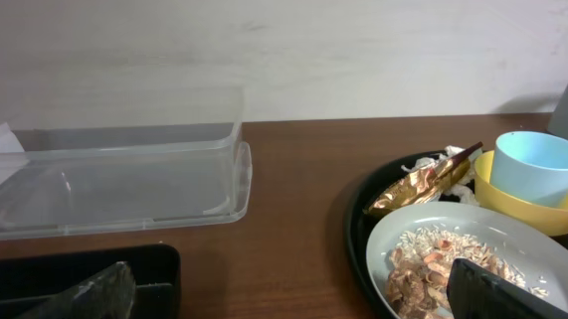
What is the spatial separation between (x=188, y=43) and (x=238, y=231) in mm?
354

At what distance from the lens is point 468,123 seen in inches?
23.65

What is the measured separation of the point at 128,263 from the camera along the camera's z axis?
0.29 metres

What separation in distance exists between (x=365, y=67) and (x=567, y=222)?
0.38 m

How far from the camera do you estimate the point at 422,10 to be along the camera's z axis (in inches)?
20.76

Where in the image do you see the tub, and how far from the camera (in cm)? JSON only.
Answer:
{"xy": [114, 178], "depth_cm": 37.5}

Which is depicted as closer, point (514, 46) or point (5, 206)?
point (5, 206)

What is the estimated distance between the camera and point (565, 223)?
1.009 feet

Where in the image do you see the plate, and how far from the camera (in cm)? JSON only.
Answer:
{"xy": [531, 267], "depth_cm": 29.6}

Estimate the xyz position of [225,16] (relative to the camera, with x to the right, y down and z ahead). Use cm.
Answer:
(-9.6, -23.5, 53.4)

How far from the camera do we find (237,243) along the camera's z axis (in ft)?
1.14

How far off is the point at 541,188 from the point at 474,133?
11.41 inches

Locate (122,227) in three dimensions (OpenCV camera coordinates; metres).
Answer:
(-0.183, 0.077, 0.370)

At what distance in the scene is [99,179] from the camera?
0.38 metres

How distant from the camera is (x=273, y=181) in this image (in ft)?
1.48

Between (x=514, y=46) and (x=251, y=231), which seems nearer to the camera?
(x=251, y=231)

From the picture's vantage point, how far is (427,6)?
0.52 meters

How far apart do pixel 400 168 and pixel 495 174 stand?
4.84 inches

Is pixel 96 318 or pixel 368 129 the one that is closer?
pixel 96 318
